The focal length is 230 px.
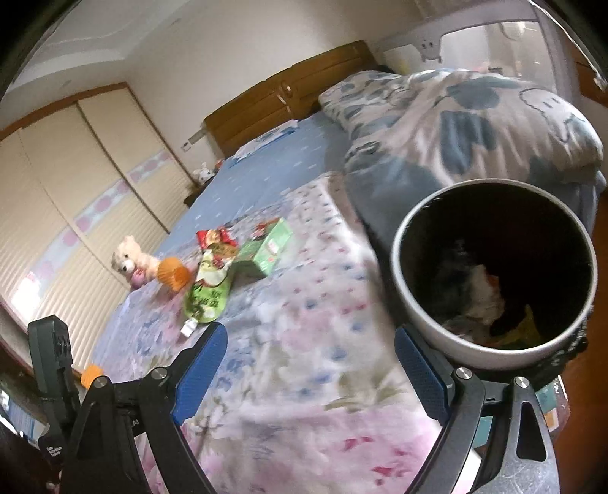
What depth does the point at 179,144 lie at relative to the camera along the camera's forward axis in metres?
2.134

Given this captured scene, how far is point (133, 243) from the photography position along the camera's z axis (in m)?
0.610

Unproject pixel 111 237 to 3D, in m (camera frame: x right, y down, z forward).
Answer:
(-1.538, -0.183, 1.337)

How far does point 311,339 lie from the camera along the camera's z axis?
0.196 m

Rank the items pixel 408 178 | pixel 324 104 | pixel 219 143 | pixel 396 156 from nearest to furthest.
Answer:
pixel 408 178, pixel 396 156, pixel 324 104, pixel 219 143

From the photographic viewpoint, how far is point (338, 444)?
4.71 inches

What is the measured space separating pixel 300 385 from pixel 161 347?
277 mm

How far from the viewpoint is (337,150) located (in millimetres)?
814

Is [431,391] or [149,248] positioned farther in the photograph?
[149,248]

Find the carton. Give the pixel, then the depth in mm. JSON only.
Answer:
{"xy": [269, 247], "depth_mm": 307}

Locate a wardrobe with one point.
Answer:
[76, 182]

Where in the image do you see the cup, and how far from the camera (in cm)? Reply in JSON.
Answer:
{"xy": [173, 274], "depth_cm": 39.5}

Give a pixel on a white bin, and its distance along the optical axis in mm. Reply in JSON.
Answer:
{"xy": [494, 277], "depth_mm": 223}

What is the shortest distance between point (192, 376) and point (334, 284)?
0.171 m

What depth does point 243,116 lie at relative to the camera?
6.307 ft

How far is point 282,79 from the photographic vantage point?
1691mm

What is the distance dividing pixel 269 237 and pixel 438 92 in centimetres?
58.7

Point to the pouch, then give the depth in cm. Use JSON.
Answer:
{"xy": [207, 294], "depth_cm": 30.7}

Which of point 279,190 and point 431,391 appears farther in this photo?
point 279,190

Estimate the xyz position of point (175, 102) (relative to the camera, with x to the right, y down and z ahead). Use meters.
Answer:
(-1.454, -1.729, 1.793)

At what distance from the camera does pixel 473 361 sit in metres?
0.114

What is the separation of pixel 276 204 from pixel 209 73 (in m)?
2.336
